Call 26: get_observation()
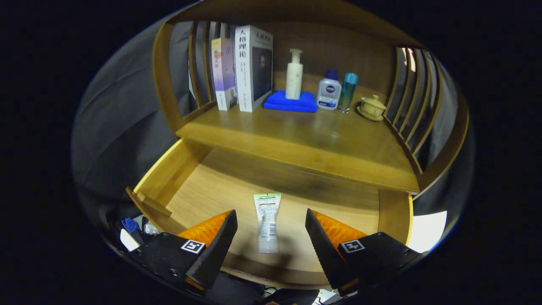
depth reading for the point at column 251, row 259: 181 mm.
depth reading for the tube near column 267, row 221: 229 mm.
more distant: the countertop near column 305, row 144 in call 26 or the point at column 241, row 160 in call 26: The point at column 241, row 160 in call 26.
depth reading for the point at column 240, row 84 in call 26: 273 mm.
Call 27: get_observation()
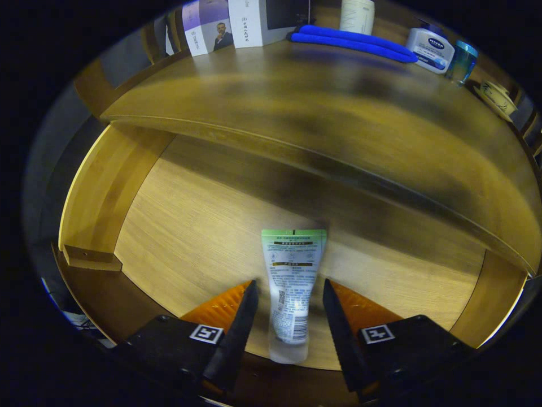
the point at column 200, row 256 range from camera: 163 mm.
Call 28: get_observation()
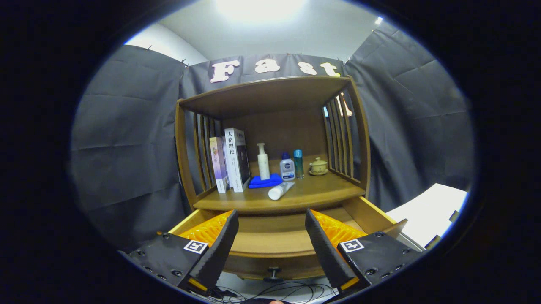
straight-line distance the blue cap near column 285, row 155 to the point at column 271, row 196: 248 mm.
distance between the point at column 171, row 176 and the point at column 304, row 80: 987 mm.
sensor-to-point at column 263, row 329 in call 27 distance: 139 mm.
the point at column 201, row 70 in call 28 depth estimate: 1095 mm.
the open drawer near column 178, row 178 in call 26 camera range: 262 mm.
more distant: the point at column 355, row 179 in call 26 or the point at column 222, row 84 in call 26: The point at column 222, row 84 in call 26.
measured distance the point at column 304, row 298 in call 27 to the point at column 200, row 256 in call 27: 104 mm.
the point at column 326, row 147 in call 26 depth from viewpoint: 230 mm.
